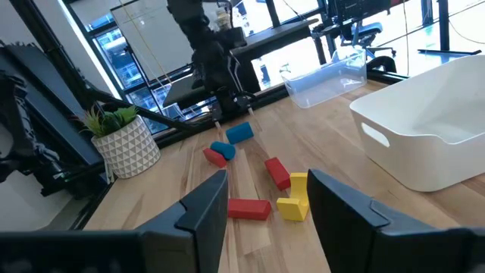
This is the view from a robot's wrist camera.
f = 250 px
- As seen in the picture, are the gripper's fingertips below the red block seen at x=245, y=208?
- No.
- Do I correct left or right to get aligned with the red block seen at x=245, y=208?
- Left, no doubt.
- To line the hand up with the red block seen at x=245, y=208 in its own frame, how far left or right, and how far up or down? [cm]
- You'd move 1.4 cm left and 16.1 cm down.
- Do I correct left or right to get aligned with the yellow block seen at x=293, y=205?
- Right, no doubt.
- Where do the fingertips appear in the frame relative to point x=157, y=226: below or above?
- In the frame, the fingertips are above point x=157, y=226.
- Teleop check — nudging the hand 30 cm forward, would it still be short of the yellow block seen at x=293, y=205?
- No
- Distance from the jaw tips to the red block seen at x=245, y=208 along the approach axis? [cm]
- The red block seen at x=245, y=208: 19.4 cm.
